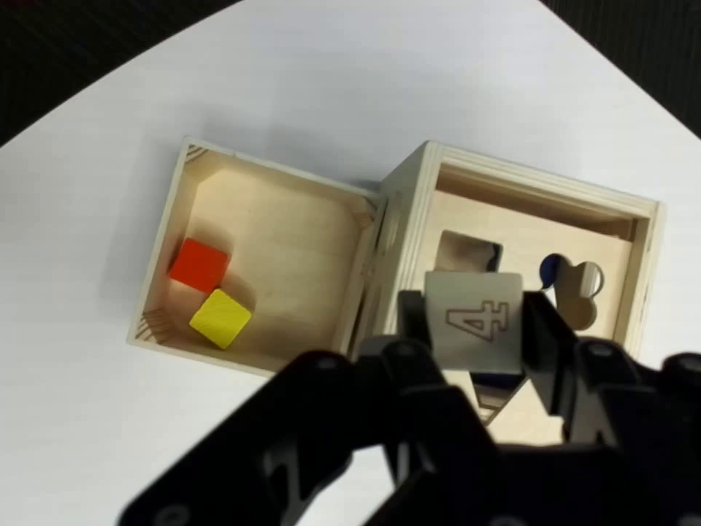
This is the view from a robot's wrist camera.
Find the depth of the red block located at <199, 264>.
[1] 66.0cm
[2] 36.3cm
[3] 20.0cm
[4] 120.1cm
[2]

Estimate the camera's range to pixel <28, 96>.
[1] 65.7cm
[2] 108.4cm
[2]

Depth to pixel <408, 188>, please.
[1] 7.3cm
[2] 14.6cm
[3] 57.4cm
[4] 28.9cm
[4]

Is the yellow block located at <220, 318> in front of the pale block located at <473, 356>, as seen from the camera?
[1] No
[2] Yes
[1]

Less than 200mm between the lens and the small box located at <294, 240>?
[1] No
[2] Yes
[1]

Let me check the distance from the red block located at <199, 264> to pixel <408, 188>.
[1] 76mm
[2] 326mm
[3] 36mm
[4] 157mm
[4]

